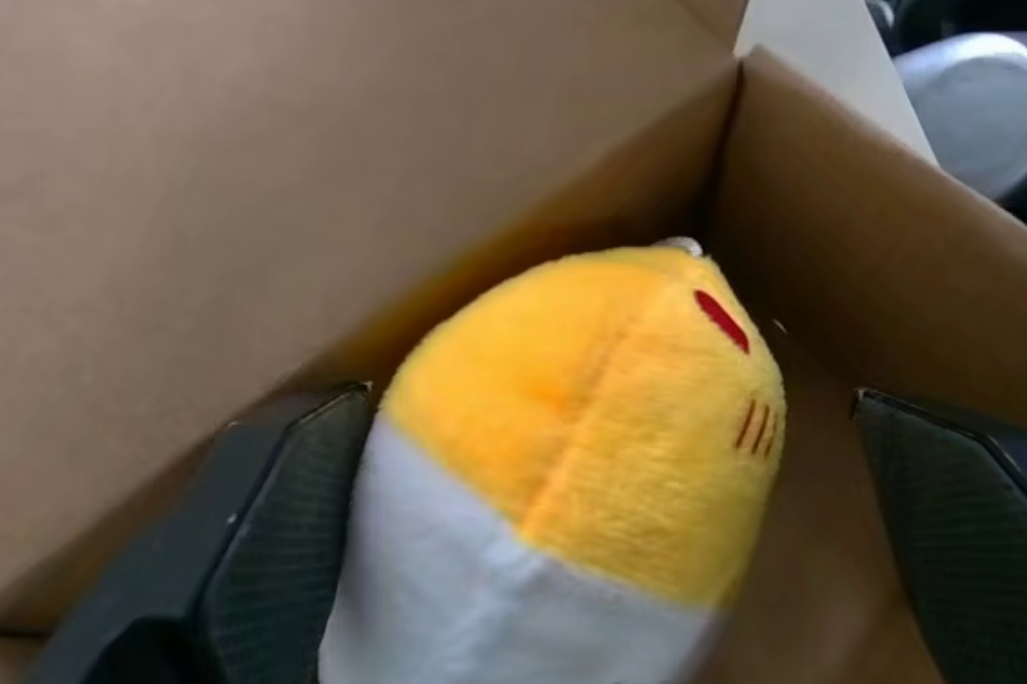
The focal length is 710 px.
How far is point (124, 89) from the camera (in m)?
0.096
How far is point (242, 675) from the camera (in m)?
0.061
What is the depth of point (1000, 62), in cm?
33.2
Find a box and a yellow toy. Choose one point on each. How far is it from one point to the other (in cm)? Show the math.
Box: pixel (274, 142), depth ≈ 9.6 cm
Yellow toy: pixel (572, 450), depth ≈ 8.0 cm
Offset in the image plane ≈ 5.7 cm
Depth offset = 9.6 - 8.0 = 1.6 cm
Distance = sqrt(offset in the image plane^2 + depth offset^2) = sqrt(5.7^2 + 1.6^2) = 5.9 cm
